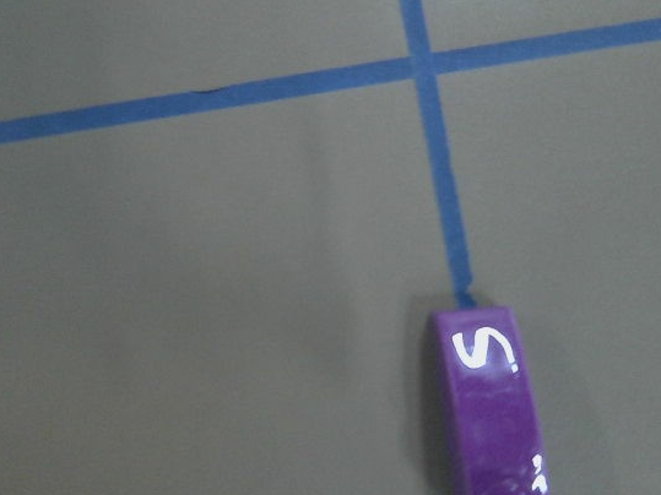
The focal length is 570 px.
Query: Q: distance between the spot at pixel (552,336) and the spot at pixel (643,151)? Use millimeters. Answer in a sentence.
Result: The straight-line distance between the spot at pixel (552,336) and the spot at pixel (643,151) is 91 mm.
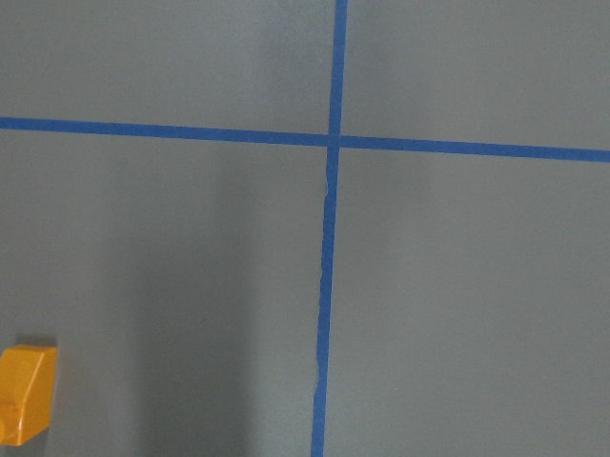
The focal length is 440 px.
Query: Q: distance between the spot at pixel (578,156) and the spot at pixel (359,189)? Use millimeters. Answer in a sentence.
Result: The straight-line distance between the spot at pixel (578,156) and the spot at pixel (359,189) is 186 mm.
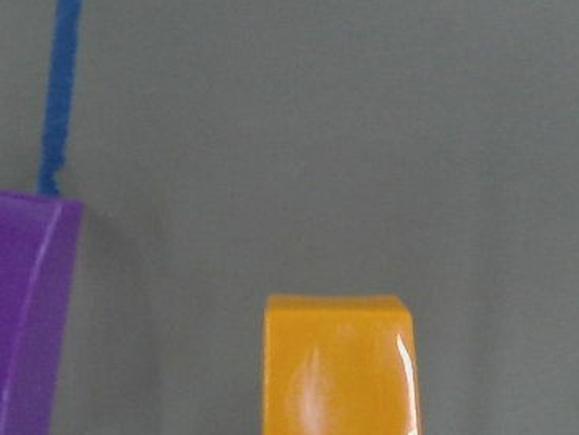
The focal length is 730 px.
Query: Q: distance between the spot at pixel (462,363) and the spot at pixel (198,288)? Use millimeters. Answer in a sentence.
Result: The straight-line distance between the spot at pixel (462,363) and the spot at pixel (198,288) is 94 mm.
